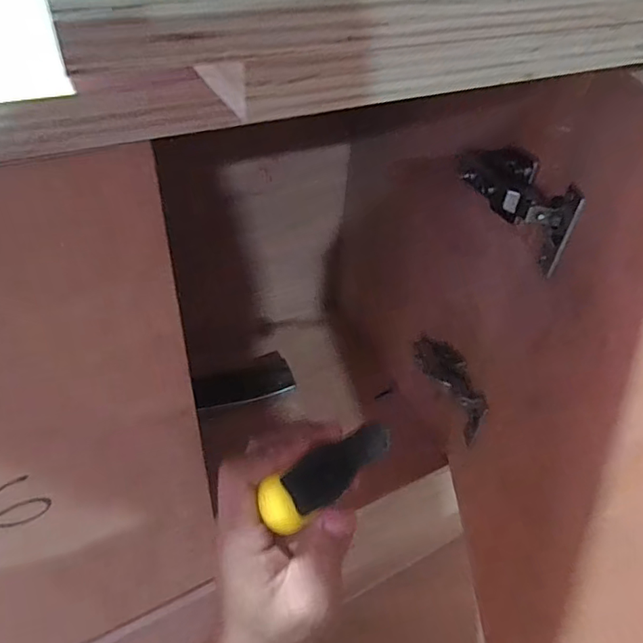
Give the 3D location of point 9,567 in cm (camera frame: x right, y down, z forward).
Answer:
(-18.8, 14.8, 31.6)

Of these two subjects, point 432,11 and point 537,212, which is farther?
point 537,212

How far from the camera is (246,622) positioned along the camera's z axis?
263mm

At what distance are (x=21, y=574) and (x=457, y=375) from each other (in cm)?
38.3

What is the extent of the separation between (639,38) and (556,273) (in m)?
0.16

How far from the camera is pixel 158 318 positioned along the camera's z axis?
0.25m

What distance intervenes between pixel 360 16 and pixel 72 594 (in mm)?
404

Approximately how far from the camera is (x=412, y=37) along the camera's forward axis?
0.555 ft

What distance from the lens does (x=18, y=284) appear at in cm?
20.0

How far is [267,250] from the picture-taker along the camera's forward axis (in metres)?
0.65

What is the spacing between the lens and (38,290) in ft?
0.67

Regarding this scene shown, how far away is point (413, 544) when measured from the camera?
2.913 ft

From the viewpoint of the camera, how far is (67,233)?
198 millimetres

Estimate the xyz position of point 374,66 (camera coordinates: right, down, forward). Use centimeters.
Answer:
(1.7, -8.3, 17.1)

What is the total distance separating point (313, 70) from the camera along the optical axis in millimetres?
164

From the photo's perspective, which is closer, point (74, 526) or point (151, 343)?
point (151, 343)

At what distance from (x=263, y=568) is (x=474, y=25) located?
253 millimetres

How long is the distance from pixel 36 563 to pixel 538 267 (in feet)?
1.27

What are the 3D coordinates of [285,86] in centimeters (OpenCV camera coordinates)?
(-1.1, -7.3, 16.3)

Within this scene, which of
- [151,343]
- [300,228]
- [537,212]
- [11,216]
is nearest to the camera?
[11,216]

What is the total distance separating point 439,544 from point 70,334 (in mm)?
815

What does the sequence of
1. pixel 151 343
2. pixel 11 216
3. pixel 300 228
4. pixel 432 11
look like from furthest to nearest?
pixel 300 228, pixel 151 343, pixel 11 216, pixel 432 11
